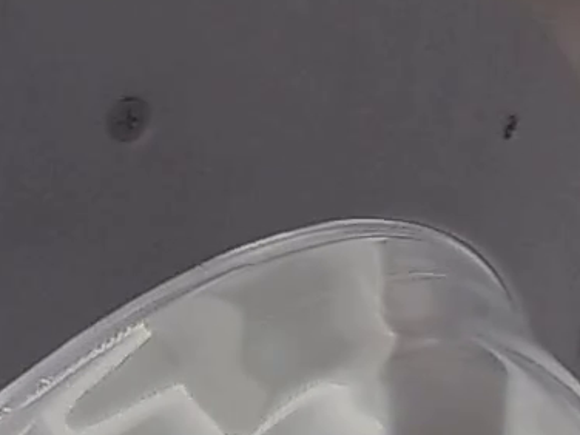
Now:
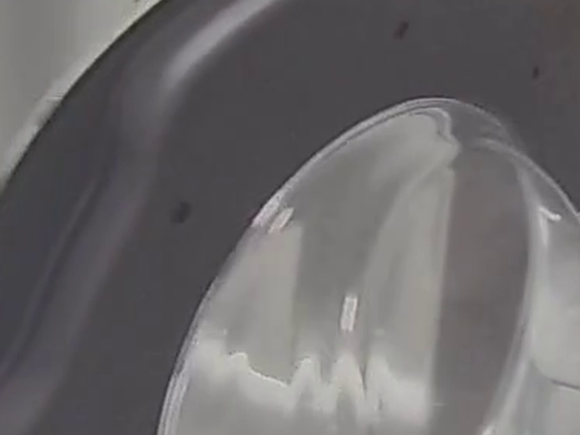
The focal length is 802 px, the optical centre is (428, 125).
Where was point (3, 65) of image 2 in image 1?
out of view
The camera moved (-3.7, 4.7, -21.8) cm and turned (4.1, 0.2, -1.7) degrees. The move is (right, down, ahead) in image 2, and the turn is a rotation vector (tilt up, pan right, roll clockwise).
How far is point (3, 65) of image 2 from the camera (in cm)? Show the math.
Same point in image 1: out of view, so can't triangulate
Depth by eye ≈ 102.1 cm
